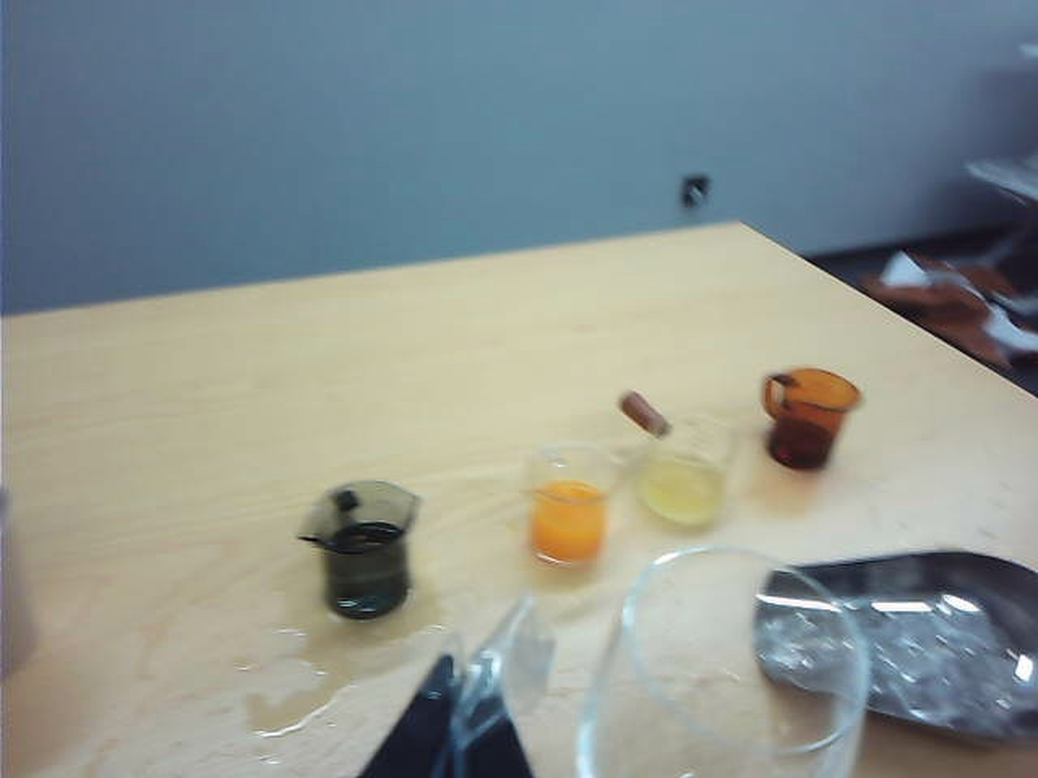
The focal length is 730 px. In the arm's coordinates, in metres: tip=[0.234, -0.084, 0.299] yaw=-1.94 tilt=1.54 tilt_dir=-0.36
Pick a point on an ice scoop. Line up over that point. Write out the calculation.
Ice scoop: pixel (909, 641)
Where the gripper would land: below the picture
Error right in the picture ≈ 0.210 m
Error up in the picture ≈ 0.216 m
Picture right, in the arm's axes = (cos(yaw), sin(yaw)) = (cos(-1.94), sin(-1.94)) = (-0.361, -0.933)
Picture up, in the arm's axes = (-sin(yaw), cos(yaw)) = (0.933, -0.361)
Move = error right * picture right + error up * picture up = 0.210 * (-0.361, -0.933) + 0.216 * (0.933, -0.361) = (0.126, -0.274) m
New position = tip + move = (0.234, -0.084) + (0.126, -0.274) = (0.360, -0.358) m
Distance to move = sqrt(0.126^2 + (-0.274)^2) = 0.302 m
Lined up already (within 0.02 m)? 0.302 >= 0.02, so no
